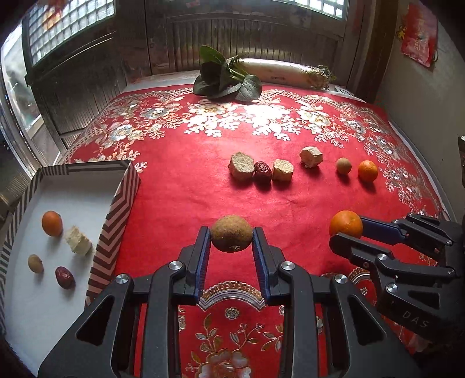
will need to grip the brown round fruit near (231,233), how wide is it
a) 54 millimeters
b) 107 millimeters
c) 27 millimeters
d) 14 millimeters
c)
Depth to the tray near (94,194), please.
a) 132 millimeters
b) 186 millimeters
b)
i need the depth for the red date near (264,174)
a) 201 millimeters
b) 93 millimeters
a)
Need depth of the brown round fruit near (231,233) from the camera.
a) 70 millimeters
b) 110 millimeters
b)
